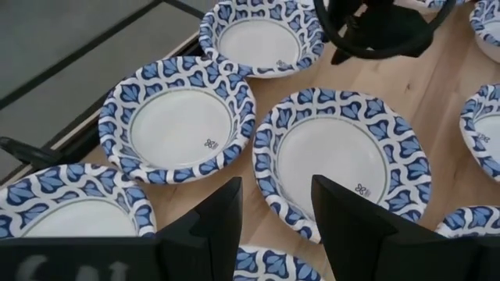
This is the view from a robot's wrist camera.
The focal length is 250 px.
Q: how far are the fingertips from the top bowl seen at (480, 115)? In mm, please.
Estimated at 391 mm.
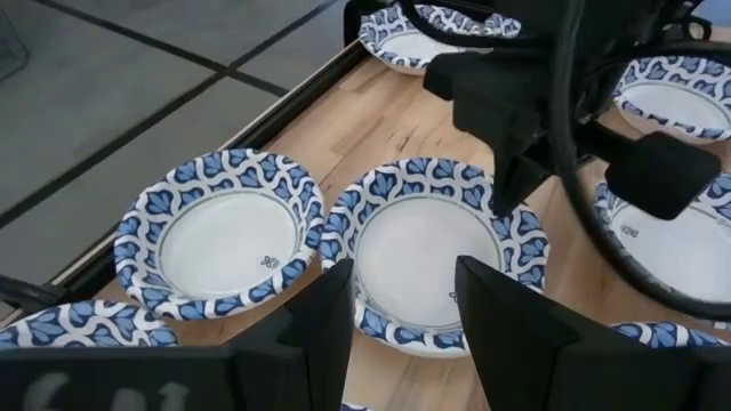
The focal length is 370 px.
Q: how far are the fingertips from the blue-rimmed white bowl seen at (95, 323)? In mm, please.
Estimated at 292 mm.
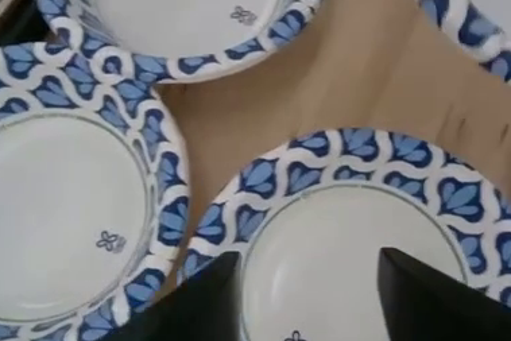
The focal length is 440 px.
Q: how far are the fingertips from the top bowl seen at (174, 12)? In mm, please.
Estimated at 255 mm.
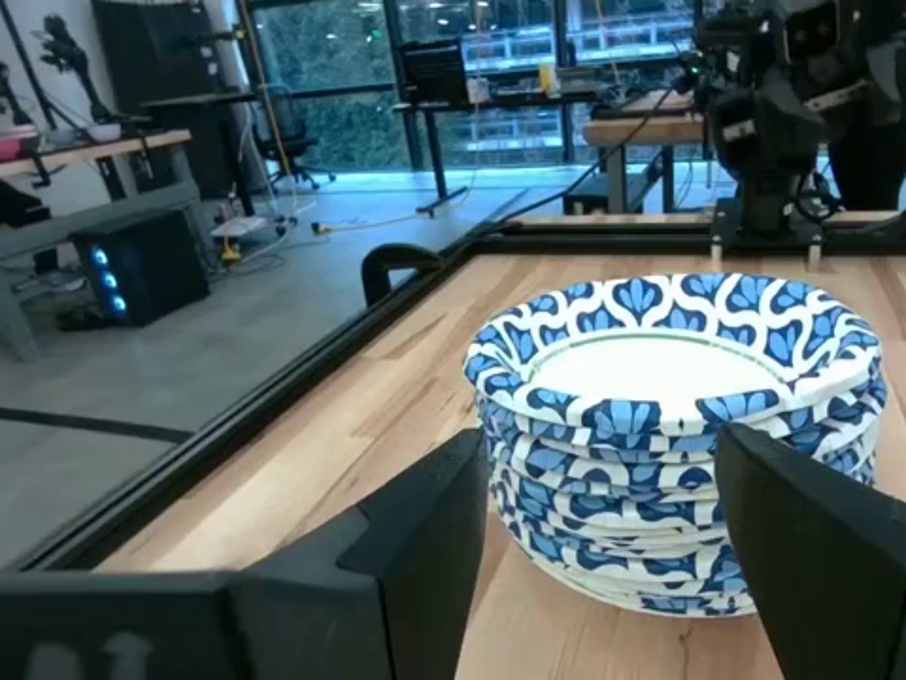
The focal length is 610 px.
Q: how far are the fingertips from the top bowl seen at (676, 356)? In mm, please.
Estimated at 228 mm.
